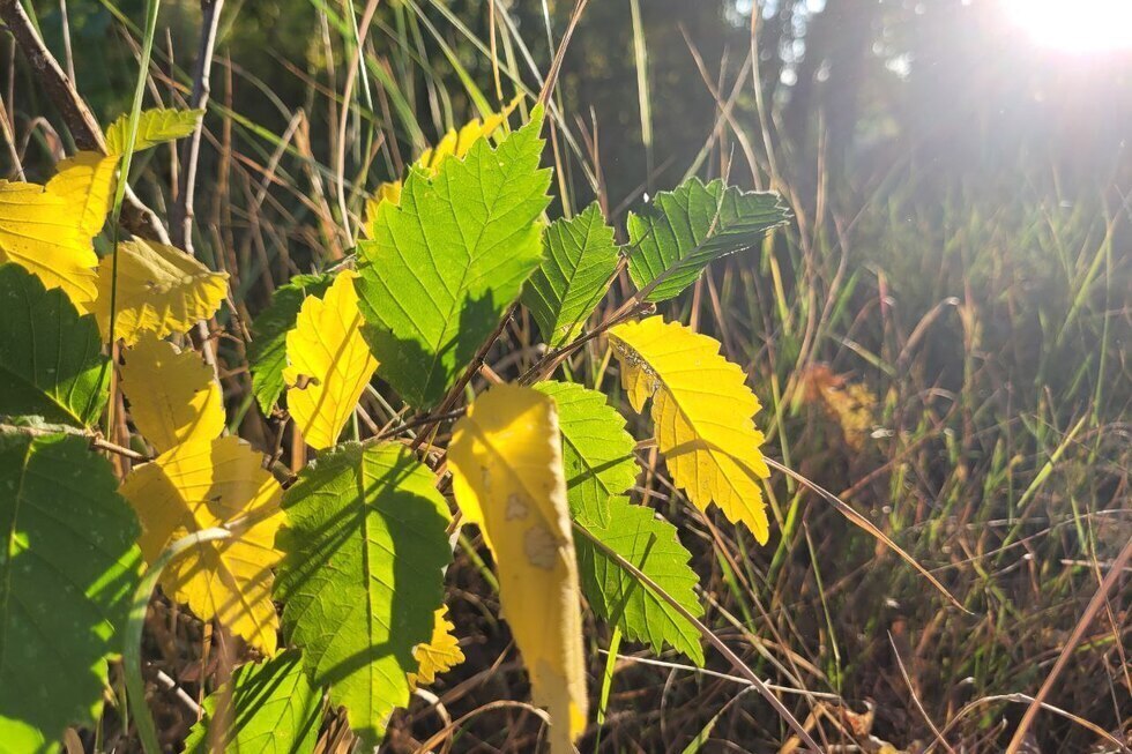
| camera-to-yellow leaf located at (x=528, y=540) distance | 22 cm |
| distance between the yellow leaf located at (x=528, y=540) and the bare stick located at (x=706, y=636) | 13 cm |
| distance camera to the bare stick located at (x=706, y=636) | 33 cm |
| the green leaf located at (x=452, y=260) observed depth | 29 cm |
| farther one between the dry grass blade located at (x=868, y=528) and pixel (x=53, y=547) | The dry grass blade located at (x=868, y=528) |
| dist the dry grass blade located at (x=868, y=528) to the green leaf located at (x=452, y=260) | 17 cm |
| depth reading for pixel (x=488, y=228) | 29 cm |
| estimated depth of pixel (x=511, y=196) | 29 cm |
